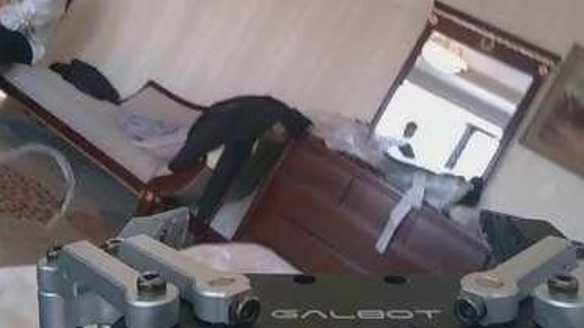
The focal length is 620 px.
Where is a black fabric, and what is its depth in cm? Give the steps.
Location: (80, 74)
Edge pixels: (62, 62), (120, 101)
Span in pixels = √((120 - 62)² + (101 - 62)²) = 70 px
Real span ≈ 45.1 cm
Distance from the camera = focal length · real span / span in pixels = 620 · 45.1 / 70 = 399.5 cm
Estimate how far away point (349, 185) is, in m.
3.030
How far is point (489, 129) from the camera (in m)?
3.306
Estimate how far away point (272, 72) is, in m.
3.820
